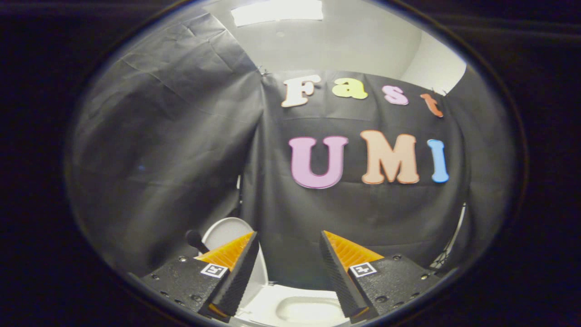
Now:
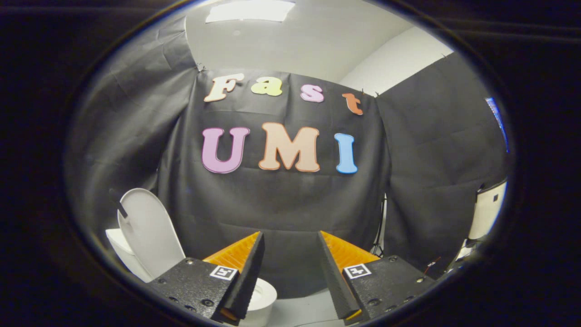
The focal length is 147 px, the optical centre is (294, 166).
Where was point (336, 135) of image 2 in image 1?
[428, 141]
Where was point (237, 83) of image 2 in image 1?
[315, 86]
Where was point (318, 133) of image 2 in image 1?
[415, 140]
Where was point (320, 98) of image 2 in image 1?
[405, 100]
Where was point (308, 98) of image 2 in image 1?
[394, 101]
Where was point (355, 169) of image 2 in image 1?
[447, 177]
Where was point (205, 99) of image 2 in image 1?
[282, 104]
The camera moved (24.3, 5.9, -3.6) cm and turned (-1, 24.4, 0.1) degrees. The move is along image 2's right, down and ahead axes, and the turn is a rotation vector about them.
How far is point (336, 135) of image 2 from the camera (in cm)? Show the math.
Match in image 1: (428, 141)
Lens distortion: too large to triangulate
Depth ≈ 89.0 cm
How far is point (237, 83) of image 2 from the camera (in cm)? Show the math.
Match in image 1: (315, 86)
Lens distortion: too large to triangulate
Depth ≈ 95.7 cm
